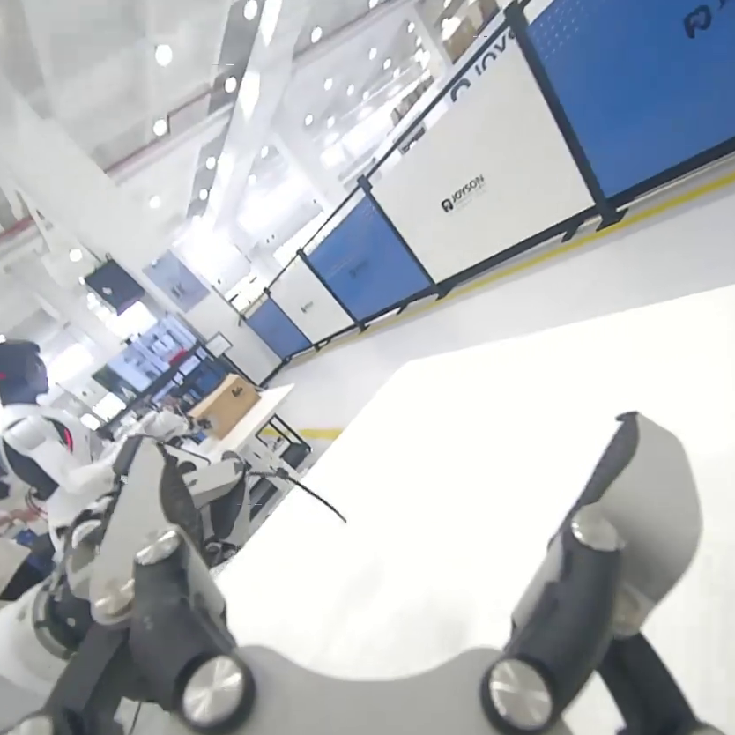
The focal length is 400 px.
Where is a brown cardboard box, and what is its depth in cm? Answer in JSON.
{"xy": [235, 395], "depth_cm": 212.2}
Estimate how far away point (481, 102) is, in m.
2.222
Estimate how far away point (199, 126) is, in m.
4.389
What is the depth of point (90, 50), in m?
3.227
